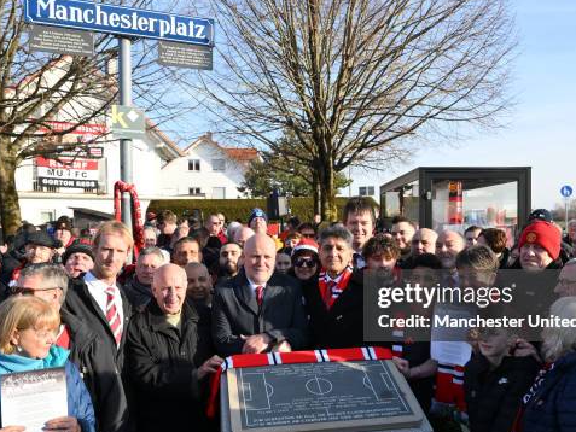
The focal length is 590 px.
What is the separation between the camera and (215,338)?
161 inches

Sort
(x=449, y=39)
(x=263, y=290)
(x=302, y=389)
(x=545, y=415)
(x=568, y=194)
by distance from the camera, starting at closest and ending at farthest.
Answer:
(x=545, y=415), (x=302, y=389), (x=263, y=290), (x=449, y=39), (x=568, y=194)

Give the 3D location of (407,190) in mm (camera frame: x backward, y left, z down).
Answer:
(-12377, -2498, -542)

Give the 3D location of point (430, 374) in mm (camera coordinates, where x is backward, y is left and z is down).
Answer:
(-3926, -949, 1057)

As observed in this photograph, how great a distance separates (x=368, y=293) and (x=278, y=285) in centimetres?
67

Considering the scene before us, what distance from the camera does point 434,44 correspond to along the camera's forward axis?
1365 centimetres

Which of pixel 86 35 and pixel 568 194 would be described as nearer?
pixel 86 35

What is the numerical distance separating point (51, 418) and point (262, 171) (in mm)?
18656

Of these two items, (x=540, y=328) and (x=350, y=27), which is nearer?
(x=540, y=328)

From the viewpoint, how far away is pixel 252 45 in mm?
13774

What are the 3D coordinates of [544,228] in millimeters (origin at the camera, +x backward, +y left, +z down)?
(-4835, -2098, 104)

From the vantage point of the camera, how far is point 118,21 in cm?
613

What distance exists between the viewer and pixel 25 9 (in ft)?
18.7

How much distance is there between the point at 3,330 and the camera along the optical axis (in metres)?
2.81

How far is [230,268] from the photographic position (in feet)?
19.7

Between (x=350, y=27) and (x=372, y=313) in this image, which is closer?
(x=372, y=313)

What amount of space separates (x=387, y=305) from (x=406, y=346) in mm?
339

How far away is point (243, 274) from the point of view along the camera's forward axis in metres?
4.24

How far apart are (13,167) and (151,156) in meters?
26.5

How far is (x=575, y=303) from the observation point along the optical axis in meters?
2.90

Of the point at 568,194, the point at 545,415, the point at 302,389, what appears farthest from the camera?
the point at 568,194

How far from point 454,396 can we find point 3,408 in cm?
265

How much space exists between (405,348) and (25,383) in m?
2.39
